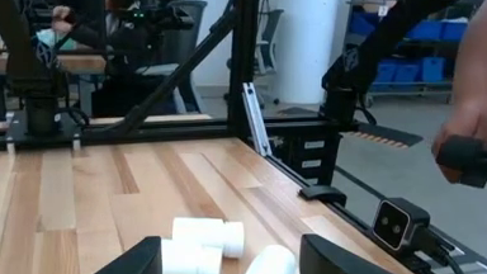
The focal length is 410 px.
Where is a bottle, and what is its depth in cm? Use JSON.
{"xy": [204, 231], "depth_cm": 40.5}
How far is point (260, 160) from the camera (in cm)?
70.7
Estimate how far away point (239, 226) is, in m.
0.413
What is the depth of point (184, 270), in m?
0.359
